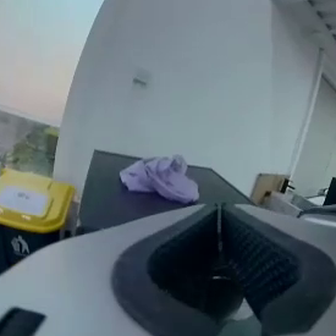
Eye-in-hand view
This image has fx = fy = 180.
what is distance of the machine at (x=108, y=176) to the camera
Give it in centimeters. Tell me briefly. The estimated depth of the machine at (x=108, y=176) from the camera is 62.6 centimeters.
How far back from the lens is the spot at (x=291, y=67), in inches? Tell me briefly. The spot at (x=291, y=67) is at a depth of 55.8 inches.
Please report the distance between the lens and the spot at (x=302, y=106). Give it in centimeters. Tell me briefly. In camera coordinates, the spot at (x=302, y=106) has a depth of 172.0 centimeters.
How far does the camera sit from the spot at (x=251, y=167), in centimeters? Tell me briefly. The spot at (x=251, y=167) lies at roughly 169.0 centimeters from the camera.
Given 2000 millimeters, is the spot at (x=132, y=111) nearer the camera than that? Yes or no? Yes
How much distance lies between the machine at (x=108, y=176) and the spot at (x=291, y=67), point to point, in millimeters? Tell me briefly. Straight-line distance, the machine at (x=108, y=176) to the spot at (x=291, y=67): 1952 millimeters.
